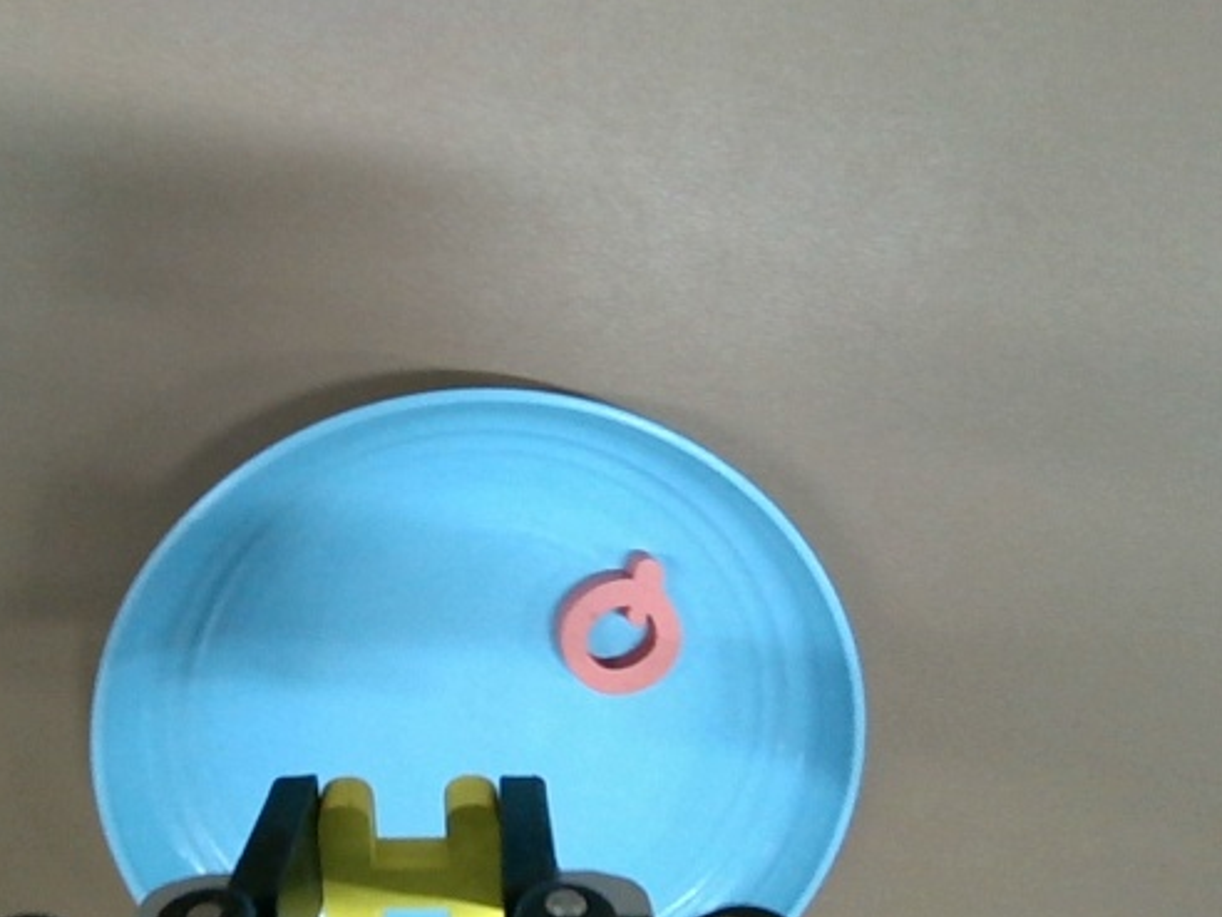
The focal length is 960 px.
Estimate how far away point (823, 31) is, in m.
0.227
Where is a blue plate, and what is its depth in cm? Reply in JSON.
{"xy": [343, 617], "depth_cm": 25.3}
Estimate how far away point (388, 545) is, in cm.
24.9
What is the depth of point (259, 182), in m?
0.230
